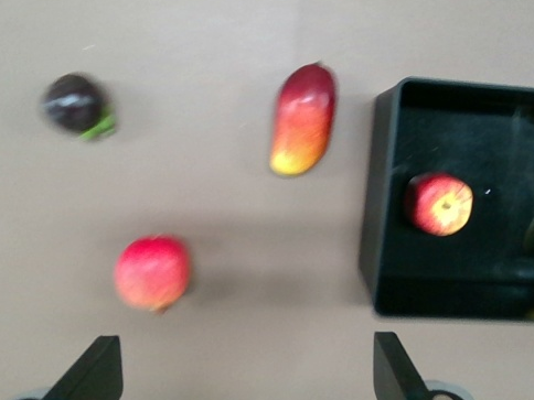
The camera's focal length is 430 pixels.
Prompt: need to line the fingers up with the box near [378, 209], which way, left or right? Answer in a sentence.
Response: Measured against the claw, the box near [378, 209] lies right.

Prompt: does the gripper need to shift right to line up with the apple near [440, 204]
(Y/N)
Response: Y

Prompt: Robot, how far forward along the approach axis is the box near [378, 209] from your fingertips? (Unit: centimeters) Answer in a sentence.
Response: Along where the gripper points, the separation between its tips and the box near [378, 209] is 27.7 centimeters.

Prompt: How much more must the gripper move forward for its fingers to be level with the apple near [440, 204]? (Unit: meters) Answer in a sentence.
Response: Along where the gripper points, the separation between its tips and the apple near [440, 204] is 0.295 meters.

